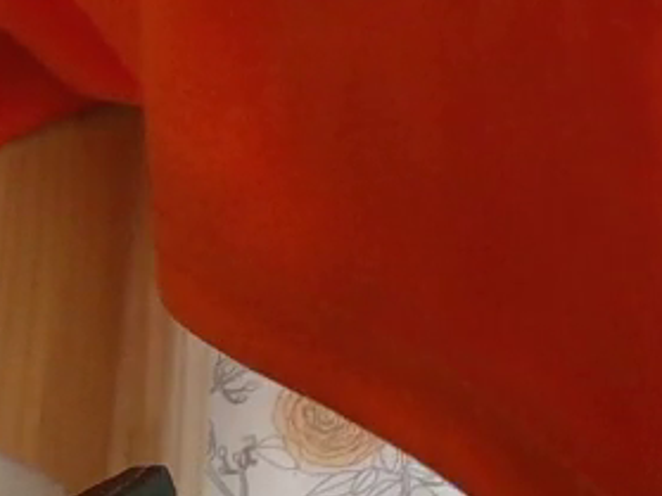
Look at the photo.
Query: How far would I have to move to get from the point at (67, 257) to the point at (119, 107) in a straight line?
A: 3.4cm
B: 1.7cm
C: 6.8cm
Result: C
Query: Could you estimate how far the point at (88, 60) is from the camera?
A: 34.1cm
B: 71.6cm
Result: A
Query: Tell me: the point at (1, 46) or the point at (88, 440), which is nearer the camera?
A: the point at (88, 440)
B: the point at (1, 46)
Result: A
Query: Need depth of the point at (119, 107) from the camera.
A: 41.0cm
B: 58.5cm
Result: A
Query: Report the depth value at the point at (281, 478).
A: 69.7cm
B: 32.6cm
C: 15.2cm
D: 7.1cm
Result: B
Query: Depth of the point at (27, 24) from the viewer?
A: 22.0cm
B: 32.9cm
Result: B
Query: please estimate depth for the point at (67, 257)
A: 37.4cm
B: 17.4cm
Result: A
